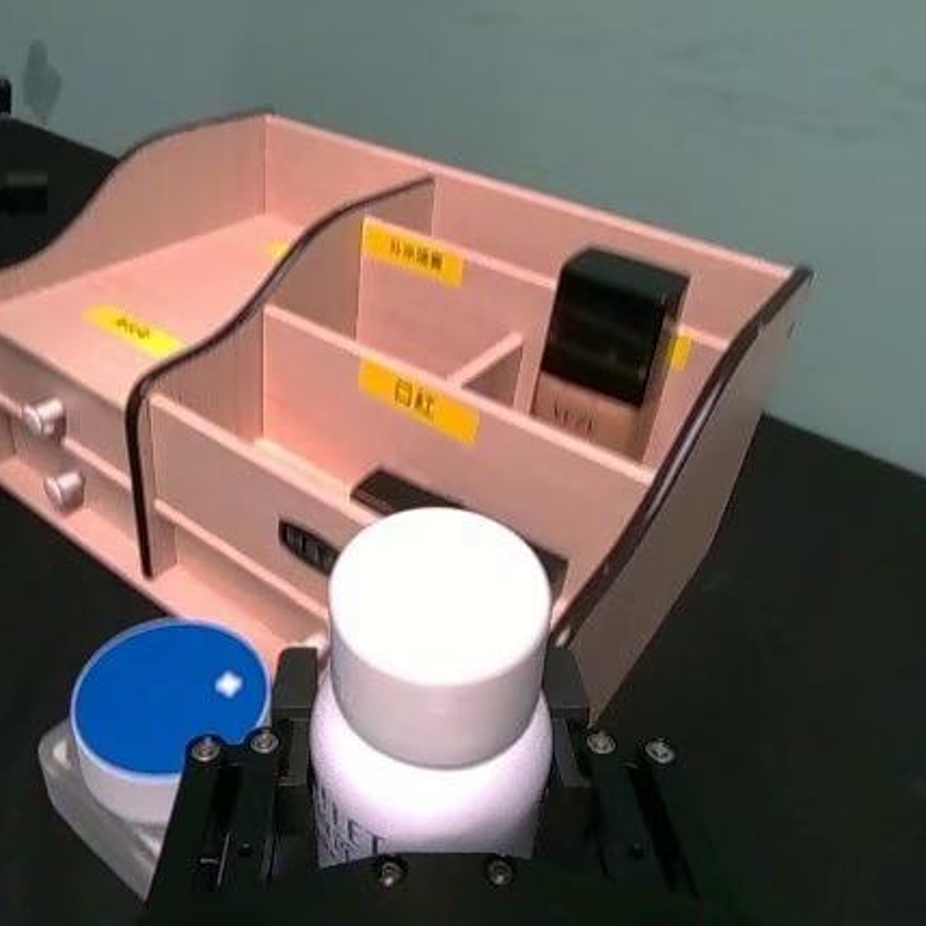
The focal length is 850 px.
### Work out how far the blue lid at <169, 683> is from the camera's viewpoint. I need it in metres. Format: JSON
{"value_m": 0.237}

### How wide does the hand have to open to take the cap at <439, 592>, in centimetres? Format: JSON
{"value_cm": 3.1}

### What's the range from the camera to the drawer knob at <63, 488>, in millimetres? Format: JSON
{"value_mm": 351}

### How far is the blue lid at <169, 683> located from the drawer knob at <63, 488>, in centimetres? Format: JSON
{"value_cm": 14.3}

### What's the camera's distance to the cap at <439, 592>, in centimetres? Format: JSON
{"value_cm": 12.9}

